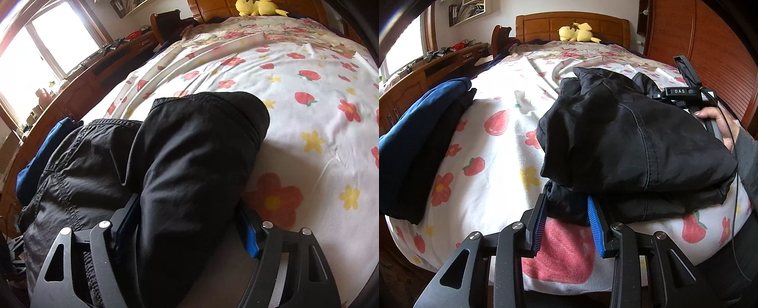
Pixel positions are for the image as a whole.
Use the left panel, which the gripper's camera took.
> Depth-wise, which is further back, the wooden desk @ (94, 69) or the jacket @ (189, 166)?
wooden desk
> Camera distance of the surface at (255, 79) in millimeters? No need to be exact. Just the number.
206
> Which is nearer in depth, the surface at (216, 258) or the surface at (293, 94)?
surface at (216, 258)
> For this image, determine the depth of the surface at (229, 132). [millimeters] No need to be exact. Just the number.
90
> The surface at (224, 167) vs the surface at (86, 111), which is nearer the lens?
surface at (224, 167)
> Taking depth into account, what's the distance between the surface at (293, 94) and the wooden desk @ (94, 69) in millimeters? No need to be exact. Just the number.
1281
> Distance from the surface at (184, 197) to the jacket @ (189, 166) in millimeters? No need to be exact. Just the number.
19
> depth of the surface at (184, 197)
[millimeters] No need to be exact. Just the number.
80
